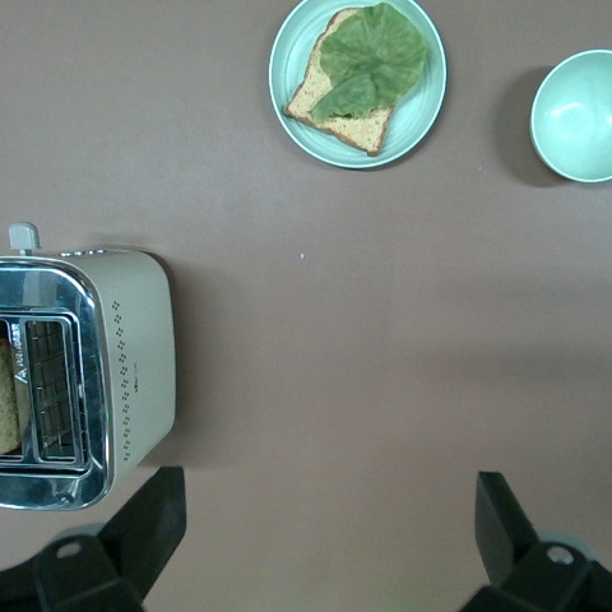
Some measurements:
Question: To get the tool pointing straight at the toaster seen at (84, 319), which way do I go and by how much, in centimeters? Round it. Don't use digits.
Answer: left twenty-four centimetres, then up three centimetres

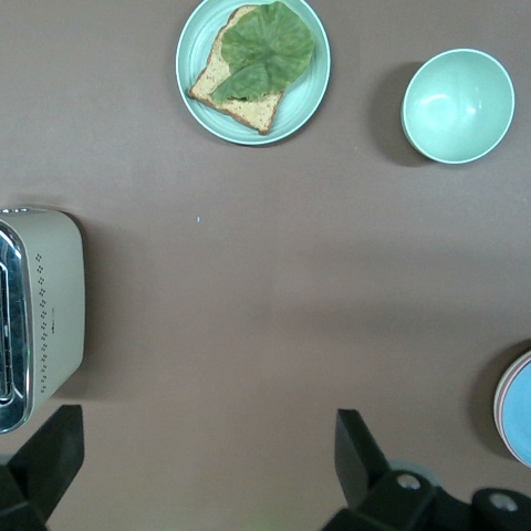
Question: To get the tool pointing straight at the toaster seen at (8, 264), which way do I go and by how much, in centimeters? Round it. Don't use digits.
Answer: left twenty-three centimetres, then up four centimetres

